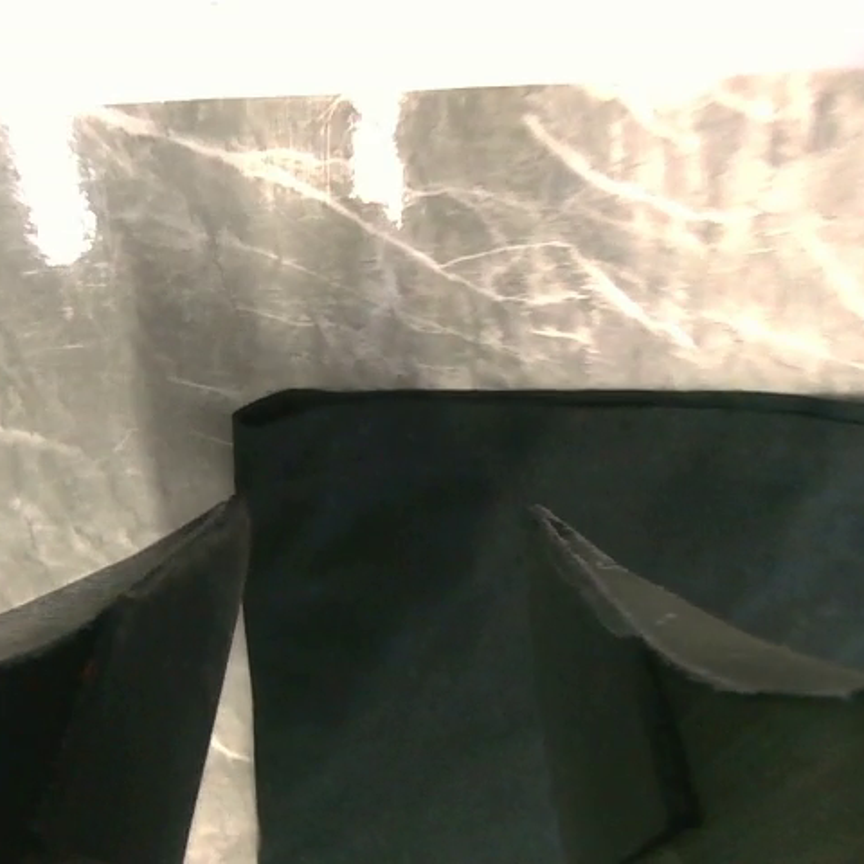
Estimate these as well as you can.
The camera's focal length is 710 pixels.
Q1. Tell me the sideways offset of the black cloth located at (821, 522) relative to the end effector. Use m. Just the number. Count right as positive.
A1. 0.127

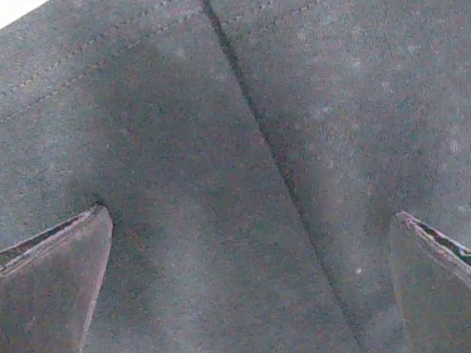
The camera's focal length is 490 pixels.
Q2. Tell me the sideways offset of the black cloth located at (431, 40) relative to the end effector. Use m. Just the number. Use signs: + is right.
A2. 0.053

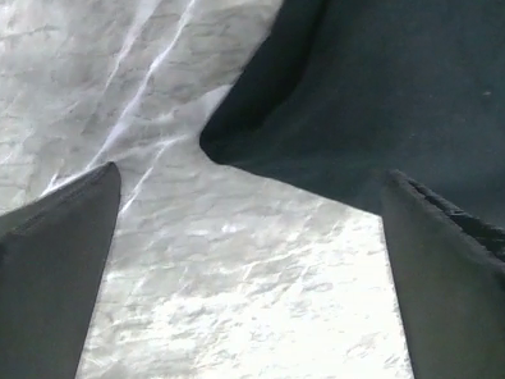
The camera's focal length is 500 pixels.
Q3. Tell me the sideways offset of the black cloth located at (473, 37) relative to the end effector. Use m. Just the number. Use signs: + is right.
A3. 0.096

